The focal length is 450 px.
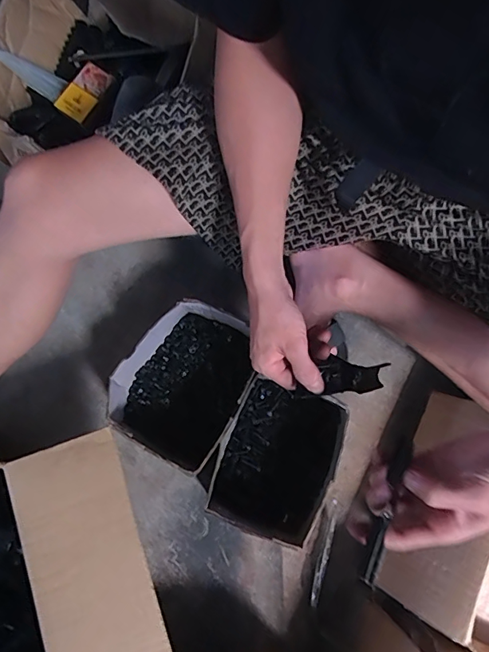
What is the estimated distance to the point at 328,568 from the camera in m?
0.616

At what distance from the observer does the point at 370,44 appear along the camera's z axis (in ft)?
1.062

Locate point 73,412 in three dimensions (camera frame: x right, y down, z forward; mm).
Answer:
(-264, 134, 695)

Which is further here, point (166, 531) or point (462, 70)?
point (166, 531)

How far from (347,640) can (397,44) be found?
66.7cm

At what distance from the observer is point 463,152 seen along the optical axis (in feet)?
1.151

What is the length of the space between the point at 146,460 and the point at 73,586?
0.195m

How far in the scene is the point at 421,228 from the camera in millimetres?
490

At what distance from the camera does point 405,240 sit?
0.503m

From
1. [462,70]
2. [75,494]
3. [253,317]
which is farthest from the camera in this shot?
[75,494]

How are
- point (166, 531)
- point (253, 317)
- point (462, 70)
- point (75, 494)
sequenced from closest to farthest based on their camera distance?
point (462, 70), point (253, 317), point (75, 494), point (166, 531)

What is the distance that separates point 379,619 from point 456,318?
1.294 ft

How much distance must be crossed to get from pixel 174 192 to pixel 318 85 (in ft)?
0.576

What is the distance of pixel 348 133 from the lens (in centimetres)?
44.4

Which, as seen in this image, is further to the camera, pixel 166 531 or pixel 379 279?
pixel 166 531

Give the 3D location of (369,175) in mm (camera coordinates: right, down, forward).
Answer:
(122, -147, 439)

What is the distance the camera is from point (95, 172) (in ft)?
1.558

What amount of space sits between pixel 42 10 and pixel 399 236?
0.710m

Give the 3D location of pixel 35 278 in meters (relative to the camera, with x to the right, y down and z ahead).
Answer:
(-0.243, -0.056, 0.522)

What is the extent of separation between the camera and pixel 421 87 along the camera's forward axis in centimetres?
32.6

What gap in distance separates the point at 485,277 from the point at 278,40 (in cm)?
31.0

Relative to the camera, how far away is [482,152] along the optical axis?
33.9cm

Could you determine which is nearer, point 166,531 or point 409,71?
point 409,71
